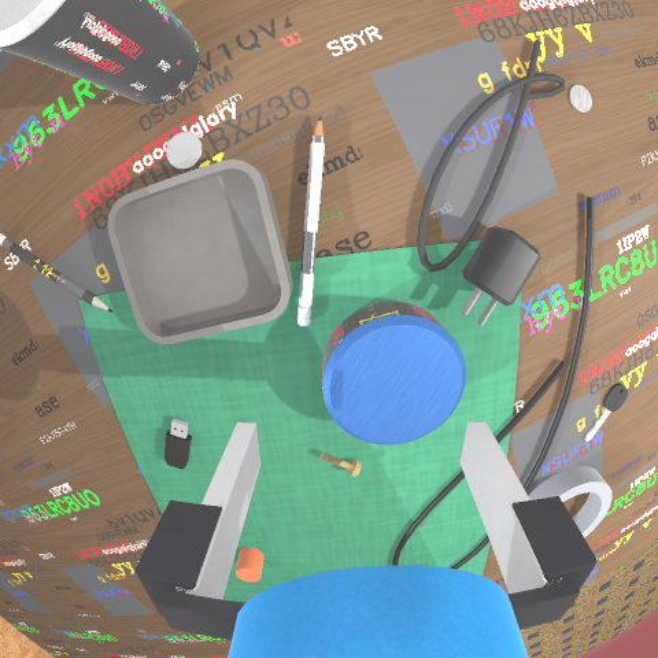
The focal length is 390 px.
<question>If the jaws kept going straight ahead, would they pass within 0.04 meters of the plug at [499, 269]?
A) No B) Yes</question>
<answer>A)</answer>
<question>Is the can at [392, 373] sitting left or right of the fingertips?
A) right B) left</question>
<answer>A)</answer>
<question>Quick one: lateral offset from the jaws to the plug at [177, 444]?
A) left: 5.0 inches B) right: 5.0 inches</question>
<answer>A)</answer>
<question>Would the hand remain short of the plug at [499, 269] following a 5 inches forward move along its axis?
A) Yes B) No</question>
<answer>B)</answer>
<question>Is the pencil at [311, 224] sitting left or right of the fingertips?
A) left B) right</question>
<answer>A)</answer>
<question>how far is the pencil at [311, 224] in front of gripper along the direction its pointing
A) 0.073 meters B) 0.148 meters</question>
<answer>A)</answer>
